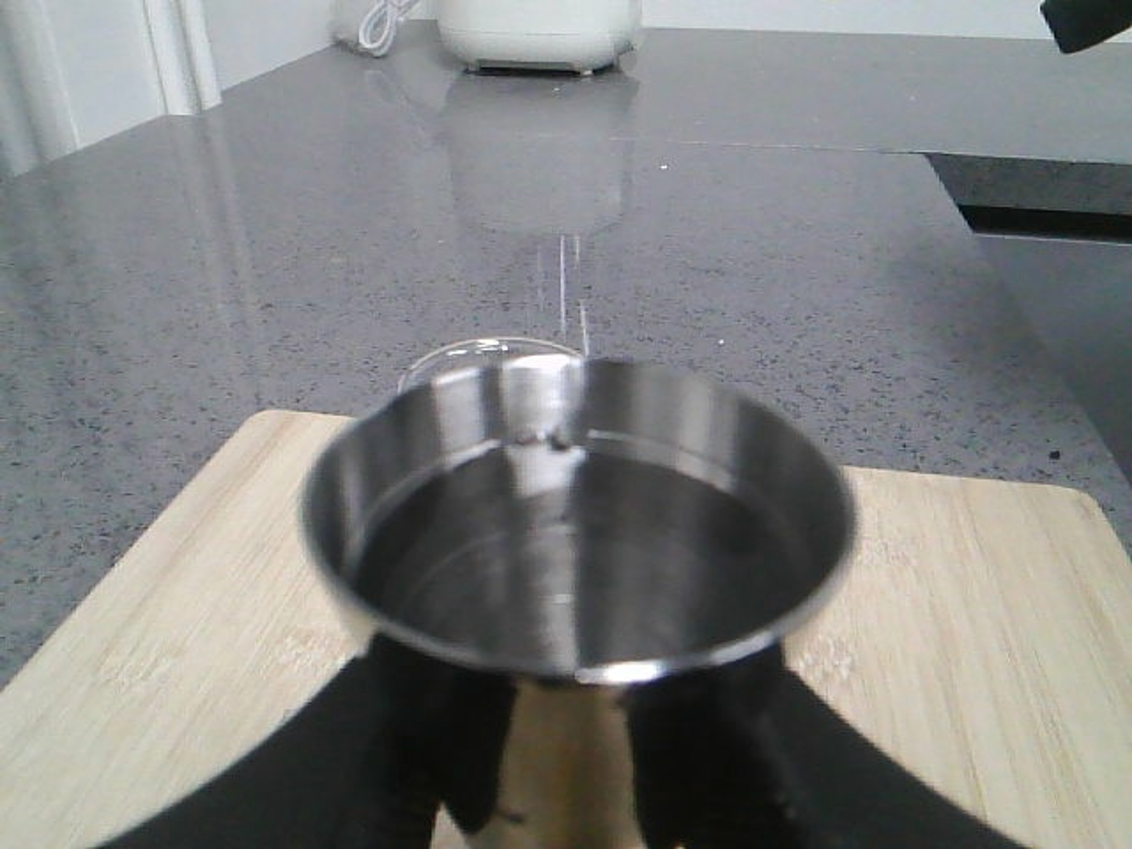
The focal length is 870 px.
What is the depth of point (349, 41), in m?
1.022
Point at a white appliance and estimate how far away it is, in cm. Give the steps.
Pixel: (579, 36)
Opposite edges: (441, 36), (639, 36)
Apparent size = 639 − 441 = 198 px
Real size ≈ 20.8 cm
Depth = focal length × real size / apparent size = 870 × 20.8 / 198 = 91.4 cm
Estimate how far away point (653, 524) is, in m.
0.107
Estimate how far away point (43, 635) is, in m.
0.242
